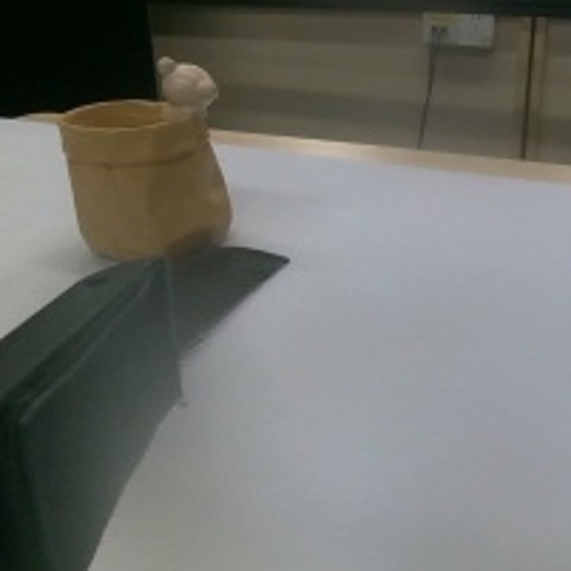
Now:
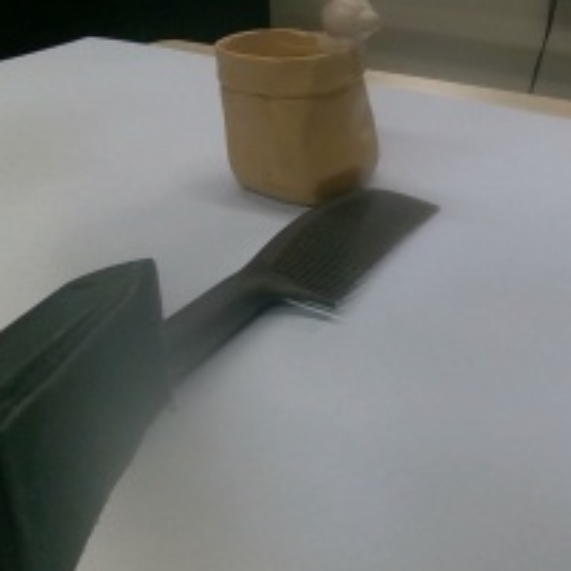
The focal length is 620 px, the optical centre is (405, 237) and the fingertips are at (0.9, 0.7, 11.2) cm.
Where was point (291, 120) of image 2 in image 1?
[135, 186]
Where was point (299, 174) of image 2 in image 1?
[148, 238]
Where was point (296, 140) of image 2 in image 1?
[142, 205]
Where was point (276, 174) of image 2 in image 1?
[126, 239]
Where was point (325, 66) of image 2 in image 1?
[165, 134]
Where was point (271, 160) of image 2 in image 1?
[119, 226]
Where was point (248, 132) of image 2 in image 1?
[94, 200]
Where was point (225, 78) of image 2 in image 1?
[69, 150]
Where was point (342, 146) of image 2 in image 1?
[190, 208]
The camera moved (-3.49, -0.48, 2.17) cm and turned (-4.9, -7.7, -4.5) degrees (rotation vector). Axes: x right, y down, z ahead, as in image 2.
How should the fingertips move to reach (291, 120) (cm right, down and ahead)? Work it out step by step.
Same point in image 1: (135, 186)
Lens distortion: small
With the camera's turn undone = (135, 186) rotated by (4.9, 7.7, 4.5) degrees = (233, 119)
Shift in x = 233 - 291 = -58 px
Pixels from centre = 233 - 405 = -172 px
Depth = (focal length * move right - pixels from centre * move ahead) / shift = (620 * (-3.49) - (-172) * 2.17) / (-58) = (-2163.8 - (-373.24)) / (-58) = -1790.56 / (-58) = 30.9 cm
Right of the camera = (x - centre x) * depth / focal length = (291 - 405) * 30.9 / 620 = -5.7 cm
Down from the camera = (y - centre y) * depth / focal length = (120 - 237) * 30.9 / 620 = -5.8 cm
Offset = (right, down, depth) - fingertips = (-5.7, -5.8, 30.9) - (0.9, 0.7, 11.2) = (-6.6, -6.5, 19.7) cm
Between the fingers? no
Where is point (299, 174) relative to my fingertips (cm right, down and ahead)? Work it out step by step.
Same point in image 1: (148, 238)
Lens distortion: small
With the camera's turn undone = (148, 238) rotated by (4.9, 7.7, 4.5) degrees = (243, 170)
Shift in x = 243 - 299 = -56 px
Pixels from centre = 243 - 405 = -162 px
Depth = (focal length * move right - pixels from centre * move ahead) / shift = (620 * (-3.49) - (-162) * 2.17) / (-56) = (-2163.8 - (-351.54)) / (-56) = -1812.26 / (-56) = 32.4 cm
Right of the camera = (x - centre x) * depth / focal length = (299 - 405) * 32.4 / 620 = -5.5 cm
Down from the camera = (y - centre y) * depth / focal length = (174 - 237) * 32.4 / 620 = -3.3 cm
Offset = (right, down, depth) - fingertips = (-5.5, -3.3, 32.4) - (0.9, 0.7, 11.2) = (-6.4, -4.0, 21.2) cm
Between the fingers? no
